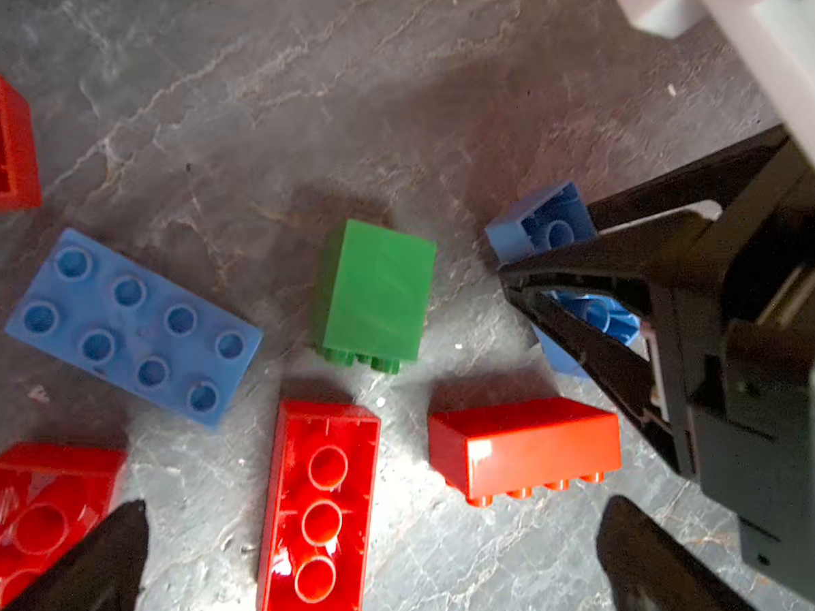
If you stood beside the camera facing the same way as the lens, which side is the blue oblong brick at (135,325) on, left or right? left
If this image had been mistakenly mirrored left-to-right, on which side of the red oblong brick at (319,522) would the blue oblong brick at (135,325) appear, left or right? right
